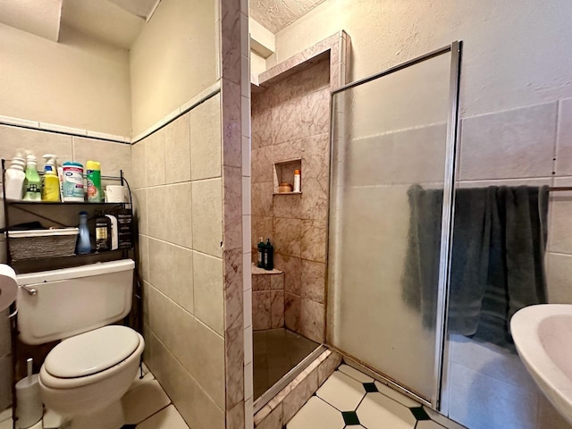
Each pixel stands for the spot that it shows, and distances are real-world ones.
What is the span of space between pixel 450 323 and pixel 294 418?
0.89m

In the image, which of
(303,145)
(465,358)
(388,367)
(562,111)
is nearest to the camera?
(562,111)

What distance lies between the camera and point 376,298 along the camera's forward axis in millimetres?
1339

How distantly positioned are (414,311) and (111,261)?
5.64 feet

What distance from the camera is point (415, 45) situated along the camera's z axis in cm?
119

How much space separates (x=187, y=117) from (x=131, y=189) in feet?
2.62

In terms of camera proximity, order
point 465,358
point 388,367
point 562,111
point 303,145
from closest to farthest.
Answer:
point 562,111 < point 465,358 < point 388,367 < point 303,145

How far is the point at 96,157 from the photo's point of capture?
4.54 feet

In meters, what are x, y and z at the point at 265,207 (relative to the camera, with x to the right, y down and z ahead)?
(-0.18, -0.06, 2.12)

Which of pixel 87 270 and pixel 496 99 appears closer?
pixel 496 99

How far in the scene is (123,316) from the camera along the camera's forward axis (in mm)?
1340

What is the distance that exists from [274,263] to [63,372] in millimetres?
1386

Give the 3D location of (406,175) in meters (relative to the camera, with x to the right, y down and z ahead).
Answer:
(0.61, -0.20, 1.19)

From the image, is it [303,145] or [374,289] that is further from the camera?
[303,145]

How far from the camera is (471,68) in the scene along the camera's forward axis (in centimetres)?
103

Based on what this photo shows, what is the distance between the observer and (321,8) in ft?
5.04

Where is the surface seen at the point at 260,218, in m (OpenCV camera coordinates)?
(-0.24, 0.04, 2.17)

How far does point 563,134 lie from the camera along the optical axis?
85 cm

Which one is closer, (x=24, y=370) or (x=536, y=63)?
(x=536, y=63)

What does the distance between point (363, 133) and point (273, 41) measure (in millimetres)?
1162

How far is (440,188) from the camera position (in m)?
1.08

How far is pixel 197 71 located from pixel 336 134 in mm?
895

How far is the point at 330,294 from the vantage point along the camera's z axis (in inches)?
62.3
